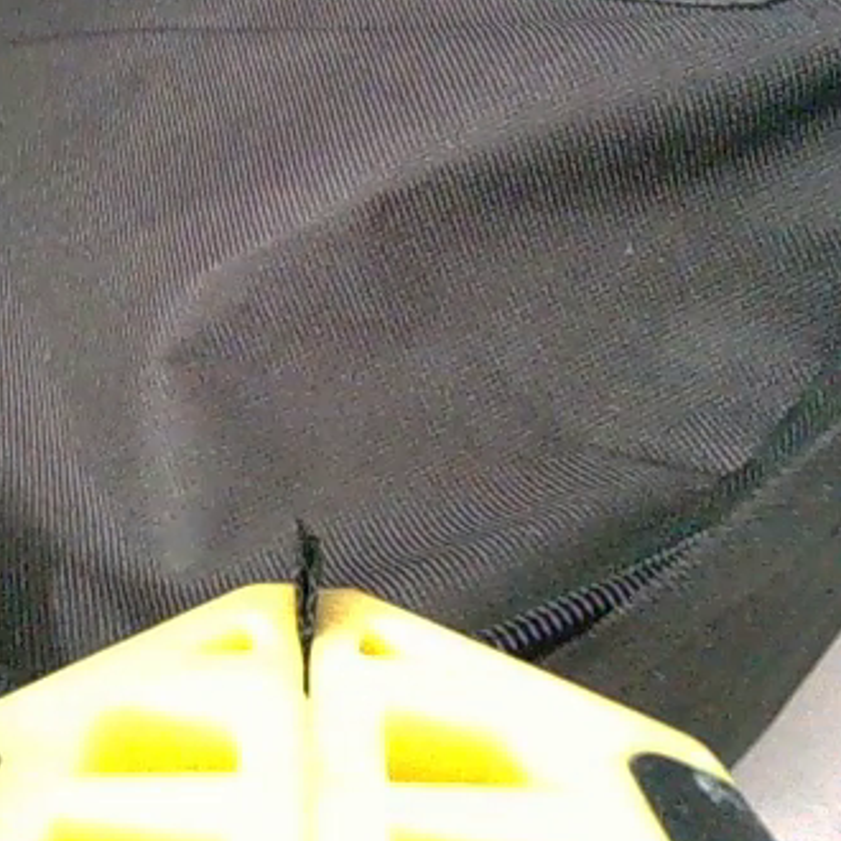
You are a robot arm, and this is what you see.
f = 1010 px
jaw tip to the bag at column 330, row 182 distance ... 5.0 inches
